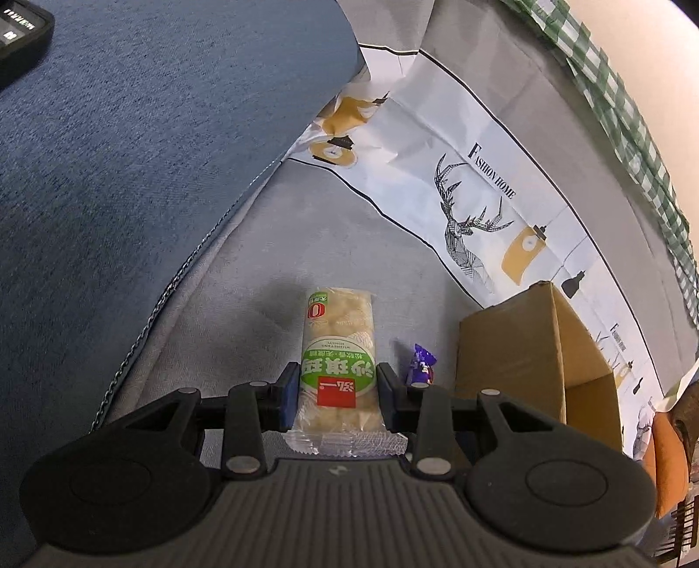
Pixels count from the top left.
[request] What depth does the camera see pixel (254, 84) at (millimeters)? Digits only.
[reply] 142
[request] Looking at this photo, what's the depth of pixel (257, 178) (millimeters)? Digits only.
[reply] 265
[request] What depth would a depth sensor at the camera report for pixel (479, 248) (millimeters)? Digits only.
[reply] 519
[request] What's the camera depth reading for pixel (184, 538) (millimeters)? Digits only.
[reply] 38
[request] What distance separates pixel (105, 81) from the camera (millimeters)? Digits only.
[reply] 68
[request] Is pixel (185, 296) at less than 500 millimetres from the camera? Reply YES or NO.
[reply] YES
[request] How far away does pixel (115, 390) sit from the point where this was shot (millimeters)? Digits only.
[reply] 148
